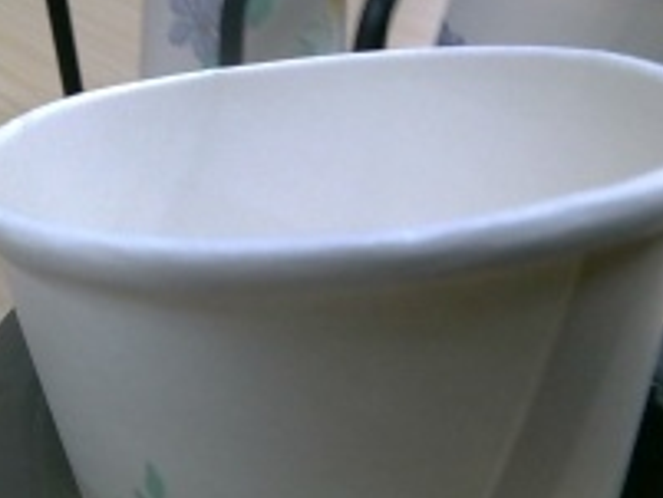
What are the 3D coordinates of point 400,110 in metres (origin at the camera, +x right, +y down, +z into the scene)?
(0.008, -0.017, 0.088)

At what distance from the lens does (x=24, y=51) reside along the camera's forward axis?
42.2cm

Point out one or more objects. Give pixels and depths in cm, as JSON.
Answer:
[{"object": "paper cup", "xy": [347, 374], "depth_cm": 4.7}]

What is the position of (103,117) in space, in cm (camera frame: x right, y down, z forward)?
(-2.7, -1.5, 8.2)

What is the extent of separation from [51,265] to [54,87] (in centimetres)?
37.6

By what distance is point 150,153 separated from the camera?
86 mm

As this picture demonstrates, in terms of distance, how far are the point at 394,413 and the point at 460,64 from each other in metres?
0.050

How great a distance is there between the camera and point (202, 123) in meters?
0.087

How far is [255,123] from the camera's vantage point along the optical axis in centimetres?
8.9

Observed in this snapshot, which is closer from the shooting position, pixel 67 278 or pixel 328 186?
pixel 67 278

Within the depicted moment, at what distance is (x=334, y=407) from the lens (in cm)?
4.8

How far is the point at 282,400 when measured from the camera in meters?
0.048

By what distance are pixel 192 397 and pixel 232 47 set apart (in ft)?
0.450

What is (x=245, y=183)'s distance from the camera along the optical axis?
0.299 ft

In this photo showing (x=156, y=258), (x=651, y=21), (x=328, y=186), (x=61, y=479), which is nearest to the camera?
(x=156, y=258)

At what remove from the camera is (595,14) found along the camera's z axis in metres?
0.134

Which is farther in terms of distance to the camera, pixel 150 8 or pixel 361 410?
pixel 150 8

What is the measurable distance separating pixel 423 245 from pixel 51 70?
16.14 inches
